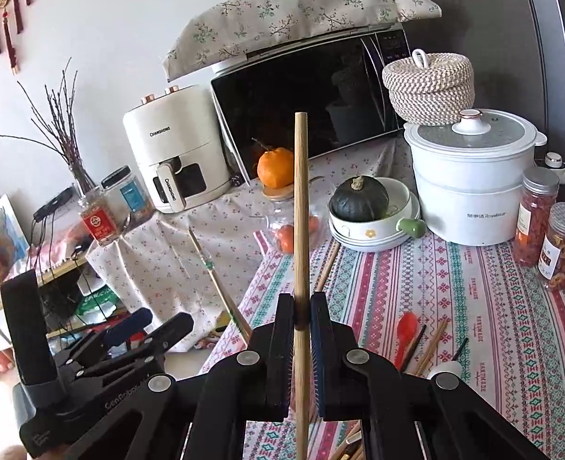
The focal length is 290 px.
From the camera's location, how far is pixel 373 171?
2.226ft

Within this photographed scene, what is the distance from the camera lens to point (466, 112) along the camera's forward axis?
360 millimetres

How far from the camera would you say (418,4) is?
0.413 m

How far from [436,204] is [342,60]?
1.180 feet

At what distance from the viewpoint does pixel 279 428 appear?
0.289 m

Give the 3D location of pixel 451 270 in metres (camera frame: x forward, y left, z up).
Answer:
(0.387, -0.258, -0.063)

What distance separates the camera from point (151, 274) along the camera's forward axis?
73.6 centimetres

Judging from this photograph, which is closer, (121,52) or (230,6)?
(230,6)

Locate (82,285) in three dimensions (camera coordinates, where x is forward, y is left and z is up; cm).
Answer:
(82.9, 71.3, -19.5)

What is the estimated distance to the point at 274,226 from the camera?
21.49 inches

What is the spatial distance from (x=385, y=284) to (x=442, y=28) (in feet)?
2.177

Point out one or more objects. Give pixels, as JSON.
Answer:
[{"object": "upright plain wooden chopstick", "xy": [300, 226]}]

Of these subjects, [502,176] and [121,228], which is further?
[121,228]

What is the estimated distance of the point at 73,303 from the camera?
835mm

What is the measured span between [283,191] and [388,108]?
1.071 ft

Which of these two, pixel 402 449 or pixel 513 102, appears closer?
pixel 402 449

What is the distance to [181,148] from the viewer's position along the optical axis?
2.042 feet

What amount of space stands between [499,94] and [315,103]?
0.441 m
